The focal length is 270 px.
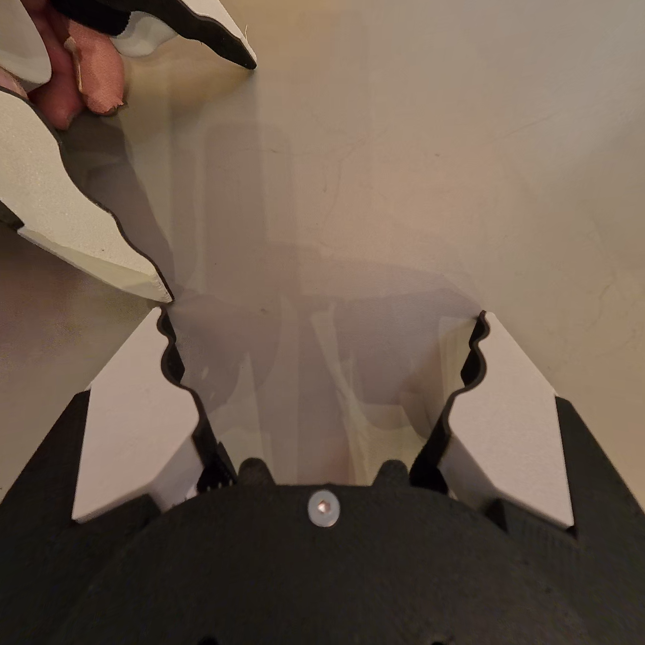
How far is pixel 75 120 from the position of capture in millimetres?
158

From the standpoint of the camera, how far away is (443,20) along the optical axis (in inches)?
6.74

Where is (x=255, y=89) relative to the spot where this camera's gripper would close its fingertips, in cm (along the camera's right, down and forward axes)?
(-4.1, -12.5, 1.0)

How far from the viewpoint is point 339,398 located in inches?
5.25

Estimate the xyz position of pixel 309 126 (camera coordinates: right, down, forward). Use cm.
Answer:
(-0.7, -11.5, 15.9)

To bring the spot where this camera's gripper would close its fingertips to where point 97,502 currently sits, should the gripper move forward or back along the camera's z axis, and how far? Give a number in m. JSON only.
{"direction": "back", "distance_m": 0.099}

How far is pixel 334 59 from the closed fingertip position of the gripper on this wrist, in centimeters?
14.8

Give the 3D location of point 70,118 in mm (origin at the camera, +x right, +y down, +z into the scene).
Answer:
(-143, -116, 154)

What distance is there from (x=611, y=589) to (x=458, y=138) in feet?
0.628

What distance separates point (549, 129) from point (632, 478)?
0.189 m

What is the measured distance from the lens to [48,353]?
13.5cm

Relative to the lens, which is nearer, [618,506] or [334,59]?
[618,506]

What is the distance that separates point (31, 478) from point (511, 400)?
0.383 feet

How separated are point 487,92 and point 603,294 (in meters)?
0.134

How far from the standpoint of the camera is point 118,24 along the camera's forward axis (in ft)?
0.421

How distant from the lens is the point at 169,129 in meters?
0.158

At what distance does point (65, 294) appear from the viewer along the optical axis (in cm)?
14.1

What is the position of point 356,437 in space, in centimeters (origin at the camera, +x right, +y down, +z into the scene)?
(1.6, 5.5, 13.0)

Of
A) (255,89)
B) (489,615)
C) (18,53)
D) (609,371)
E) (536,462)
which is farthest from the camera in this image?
(255,89)

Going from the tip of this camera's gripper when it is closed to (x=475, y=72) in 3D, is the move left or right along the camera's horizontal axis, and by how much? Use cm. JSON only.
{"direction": "right", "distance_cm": 9.3}

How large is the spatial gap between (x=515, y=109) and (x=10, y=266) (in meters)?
0.296

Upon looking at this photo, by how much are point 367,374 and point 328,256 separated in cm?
6.6

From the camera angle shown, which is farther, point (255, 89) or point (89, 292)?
point (255, 89)

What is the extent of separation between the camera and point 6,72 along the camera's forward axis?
10.3 centimetres

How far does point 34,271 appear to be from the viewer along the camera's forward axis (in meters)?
0.143

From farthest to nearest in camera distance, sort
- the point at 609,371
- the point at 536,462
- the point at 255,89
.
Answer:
the point at 255,89, the point at 609,371, the point at 536,462
